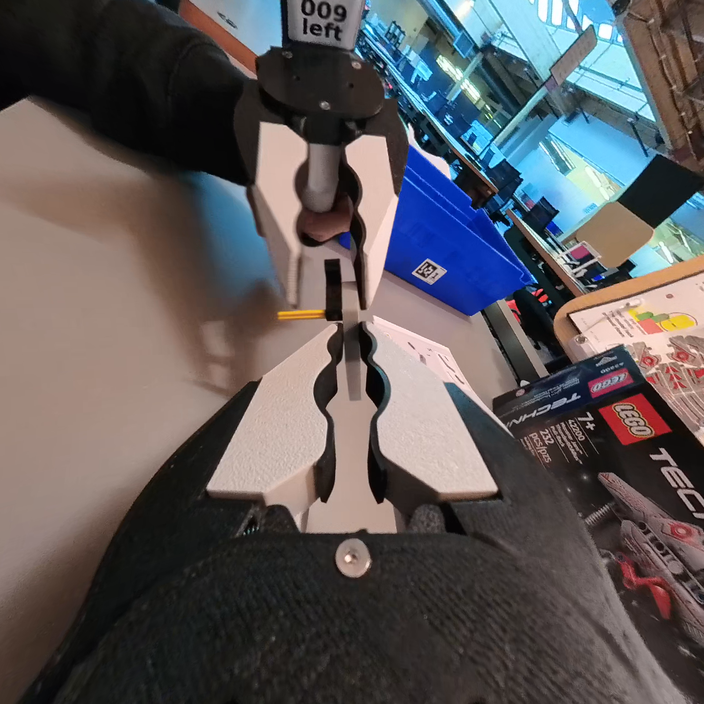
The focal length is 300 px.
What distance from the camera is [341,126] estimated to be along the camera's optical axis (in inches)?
6.72

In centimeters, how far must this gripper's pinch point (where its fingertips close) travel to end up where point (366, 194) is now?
7.0

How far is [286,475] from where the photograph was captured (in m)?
0.066

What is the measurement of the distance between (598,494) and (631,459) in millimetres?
36

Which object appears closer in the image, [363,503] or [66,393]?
[66,393]

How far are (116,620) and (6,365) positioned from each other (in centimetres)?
13.7

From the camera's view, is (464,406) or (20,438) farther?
(20,438)

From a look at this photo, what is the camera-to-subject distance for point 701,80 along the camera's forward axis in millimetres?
4220

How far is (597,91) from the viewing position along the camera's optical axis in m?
4.999

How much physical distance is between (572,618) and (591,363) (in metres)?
0.323

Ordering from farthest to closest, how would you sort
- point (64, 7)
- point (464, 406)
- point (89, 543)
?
point (64, 7) → point (89, 543) → point (464, 406)

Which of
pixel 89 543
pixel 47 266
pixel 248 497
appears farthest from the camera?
pixel 47 266

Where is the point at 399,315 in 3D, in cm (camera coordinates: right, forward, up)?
(5.6, 35.1, 4.3)

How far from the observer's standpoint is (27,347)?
0.426 ft

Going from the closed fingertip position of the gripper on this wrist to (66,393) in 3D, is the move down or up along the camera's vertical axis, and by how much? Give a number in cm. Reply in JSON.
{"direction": "down", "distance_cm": 3.3}

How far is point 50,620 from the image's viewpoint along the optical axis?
95 millimetres

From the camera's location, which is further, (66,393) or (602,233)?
(602,233)

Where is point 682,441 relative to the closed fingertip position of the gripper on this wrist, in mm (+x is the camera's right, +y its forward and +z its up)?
(224, 48, -75)

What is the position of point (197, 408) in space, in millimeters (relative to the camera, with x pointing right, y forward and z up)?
(-82, 157, -30)

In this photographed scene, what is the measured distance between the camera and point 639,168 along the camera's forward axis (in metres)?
4.948

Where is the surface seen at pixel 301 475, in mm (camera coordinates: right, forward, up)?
(-12, 67, -28)

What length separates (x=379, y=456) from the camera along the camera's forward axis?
0.234 ft

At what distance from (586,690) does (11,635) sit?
14.9cm

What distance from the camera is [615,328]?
36.4 cm

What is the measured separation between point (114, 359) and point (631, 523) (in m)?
0.348

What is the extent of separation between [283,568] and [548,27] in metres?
7.400

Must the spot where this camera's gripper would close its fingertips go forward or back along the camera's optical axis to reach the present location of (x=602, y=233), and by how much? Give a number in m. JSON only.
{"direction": "forward", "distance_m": 1.466}
